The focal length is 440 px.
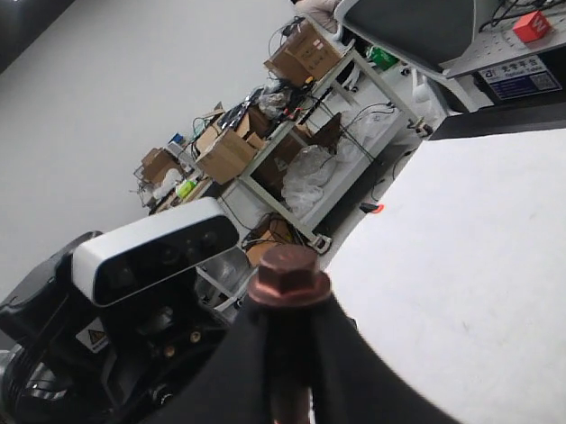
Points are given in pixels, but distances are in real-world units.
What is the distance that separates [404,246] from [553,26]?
1.195 feet

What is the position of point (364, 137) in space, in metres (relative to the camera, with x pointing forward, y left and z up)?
(2.299, -0.426, 0.391)

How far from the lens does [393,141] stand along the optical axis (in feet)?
8.132

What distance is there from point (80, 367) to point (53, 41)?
3426mm

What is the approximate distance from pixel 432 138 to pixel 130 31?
9.764 ft

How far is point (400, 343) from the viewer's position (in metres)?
0.496

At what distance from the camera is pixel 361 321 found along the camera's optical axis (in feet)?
1.876

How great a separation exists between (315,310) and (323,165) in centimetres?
225.9

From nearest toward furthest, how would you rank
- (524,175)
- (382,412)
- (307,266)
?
(382,412)
(307,266)
(524,175)

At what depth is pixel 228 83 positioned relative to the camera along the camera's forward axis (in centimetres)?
331.8

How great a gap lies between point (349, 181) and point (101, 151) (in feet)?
6.284

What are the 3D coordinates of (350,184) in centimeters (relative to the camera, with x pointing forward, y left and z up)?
(228.2, -34.7, 14.5)

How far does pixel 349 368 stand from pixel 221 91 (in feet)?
11.164

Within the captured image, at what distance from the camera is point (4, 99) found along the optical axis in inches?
118.90

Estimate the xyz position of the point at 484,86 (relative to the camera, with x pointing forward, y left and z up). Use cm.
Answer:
(72.2, -33.0, 20.5)

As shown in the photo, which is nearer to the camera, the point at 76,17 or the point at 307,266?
the point at 307,266

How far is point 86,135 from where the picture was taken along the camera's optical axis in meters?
3.172

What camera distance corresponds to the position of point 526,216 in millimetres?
482

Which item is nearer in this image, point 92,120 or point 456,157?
point 456,157

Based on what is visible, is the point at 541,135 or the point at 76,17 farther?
the point at 76,17

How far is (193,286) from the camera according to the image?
246 millimetres

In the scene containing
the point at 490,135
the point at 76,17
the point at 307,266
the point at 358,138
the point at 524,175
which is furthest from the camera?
the point at 76,17

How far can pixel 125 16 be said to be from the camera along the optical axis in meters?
3.132
